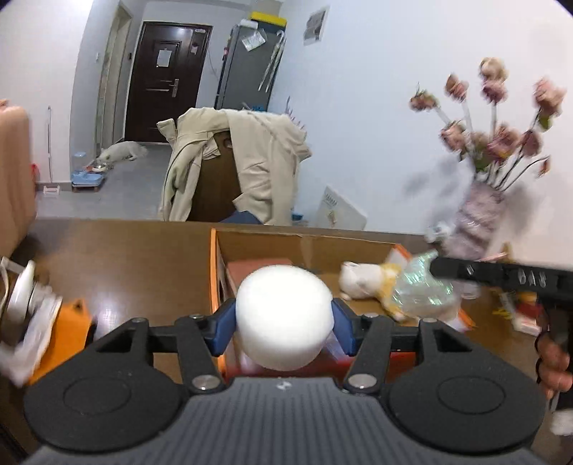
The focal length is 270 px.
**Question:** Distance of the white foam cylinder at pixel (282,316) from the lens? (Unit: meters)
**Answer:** 0.124 meters

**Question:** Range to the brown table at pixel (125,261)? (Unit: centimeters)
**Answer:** 36.0 centimeters

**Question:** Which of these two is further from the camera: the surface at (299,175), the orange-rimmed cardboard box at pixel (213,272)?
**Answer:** The surface at (299,175)

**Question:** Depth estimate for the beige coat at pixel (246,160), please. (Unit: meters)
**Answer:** 0.988 meters

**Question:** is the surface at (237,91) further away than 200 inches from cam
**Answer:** No

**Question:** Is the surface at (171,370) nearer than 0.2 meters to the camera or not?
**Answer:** No

